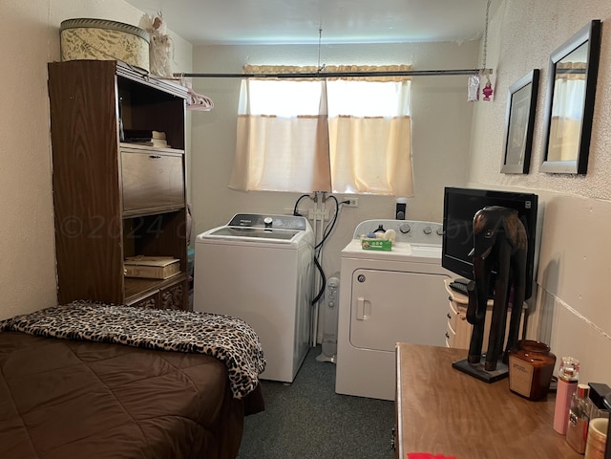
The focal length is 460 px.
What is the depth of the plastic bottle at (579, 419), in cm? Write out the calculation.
Edge pixels: (585, 384), (576, 452)
Real span ≈ 14.8 cm
Span in pixels = √((585 - 576)² + (452 - 384)²) = 69 px
Distance from the camera = focal length × real span / span in pixels = 460 × 14.8 / 69 = 98.7 cm
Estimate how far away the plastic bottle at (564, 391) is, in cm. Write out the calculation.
Edge pixels: (571, 357), (558, 434)
Real span ≈ 18.1 cm
Span in pixels = √((571 - 558)² + (434 - 357)²) = 78 px
Distance from the camera = focal length × real span / span in pixels = 460 × 18.1 / 78 = 106.7 cm
